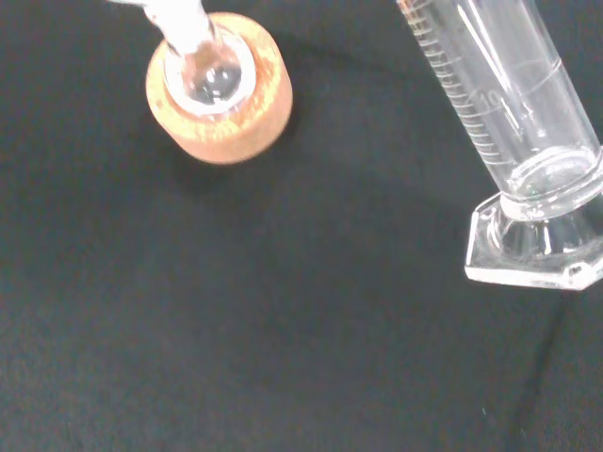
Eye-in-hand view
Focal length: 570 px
The depth of the spot at pixel (x=351, y=150) is 330 millimeters.
The real-world distance between the spot at pixel (x=490, y=389) and the spot at pixel (x=333, y=87) is approximately 189 millimeters.
Between the spot at pixel (x=333, y=87) and the spot at pixel (x=266, y=416), the object deeper in the scene is the spot at pixel (x=333, y=87).
Between the spot at pixel (x=490, y=389) and the spot at pixel (x=62, y=342), the greater distance from the camera belongs to the spot at pixel (x=62, y=342).
The camera is separated from the spot at pixel (x=390, y=250) by 310 millimeters.
